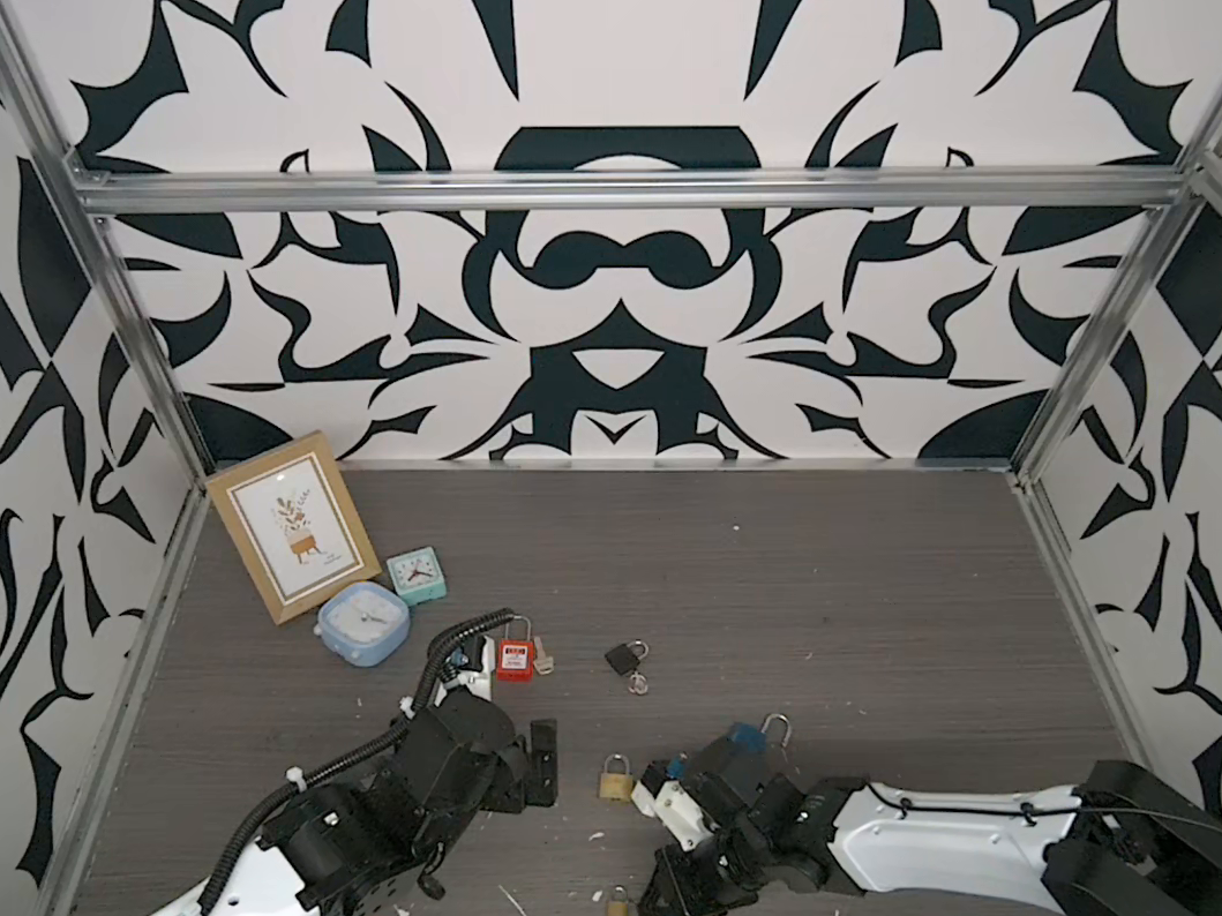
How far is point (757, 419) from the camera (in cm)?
123.8
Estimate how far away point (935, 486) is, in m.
1.25
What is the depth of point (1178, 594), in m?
0.97
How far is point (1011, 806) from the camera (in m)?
0.54
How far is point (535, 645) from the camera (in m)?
1.04
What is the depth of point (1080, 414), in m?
1.18
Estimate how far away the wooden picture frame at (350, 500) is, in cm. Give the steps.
True span ≈ 19.0 cm
Opposite edges: (319, 428), (381, 571)
Span in pixels = √((381 − 319)² + (571 − 428)²) = 156 px
Focal length ≈ 870 px
Distance from the camera = focal length × true span / span in pixels = 870 × 19.0 / 156 = 106.0 cm
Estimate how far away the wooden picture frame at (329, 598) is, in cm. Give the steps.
True span ≈ 13.8 cm
Opposite edges: (277, 624), (381, 571)
Span in pixels = √((381 − 277)² + (624 − 571)²) = 117 px
Distance from the camera = focal length × true span / span in pixels = 870 × 13.8 / 117 = 102.6 cm
